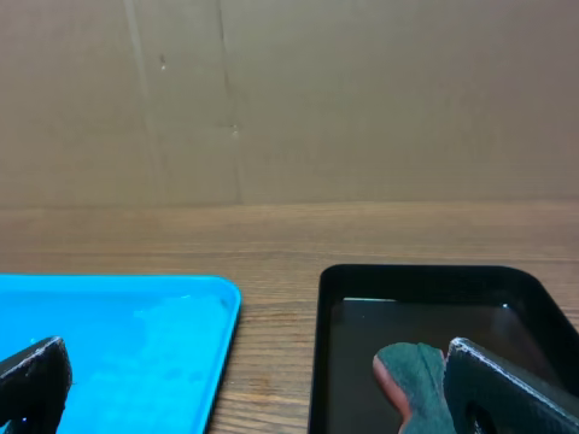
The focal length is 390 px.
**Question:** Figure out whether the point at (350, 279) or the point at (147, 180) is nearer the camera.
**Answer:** the point at (350, 279)

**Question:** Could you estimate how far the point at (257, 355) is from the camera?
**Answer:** 0.345 m

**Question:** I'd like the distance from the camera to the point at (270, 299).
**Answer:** 0.414 m

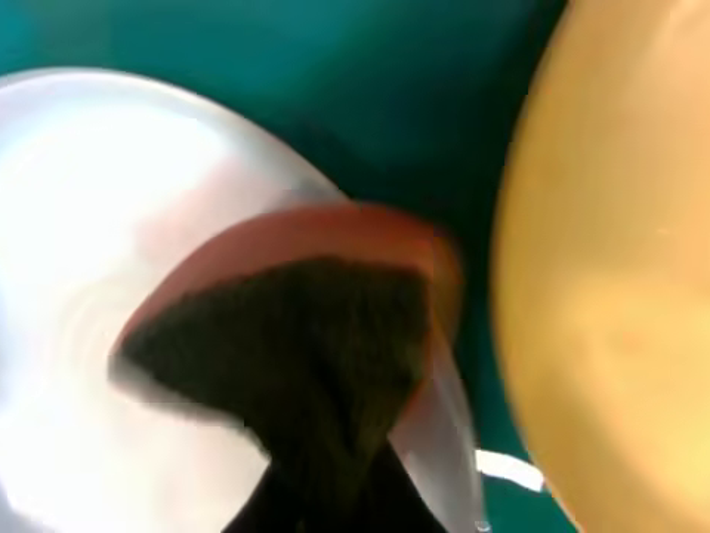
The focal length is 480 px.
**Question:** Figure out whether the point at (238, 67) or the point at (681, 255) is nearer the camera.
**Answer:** the point at (681, 255)

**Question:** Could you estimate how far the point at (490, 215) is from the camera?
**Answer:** 0.108 m

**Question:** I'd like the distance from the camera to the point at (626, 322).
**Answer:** 0.093 m

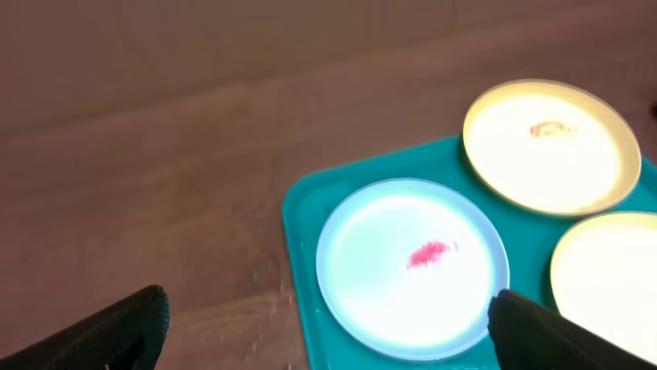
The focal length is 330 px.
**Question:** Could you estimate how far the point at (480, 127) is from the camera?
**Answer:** 0.412 m

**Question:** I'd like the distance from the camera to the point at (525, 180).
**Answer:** 0.378 m

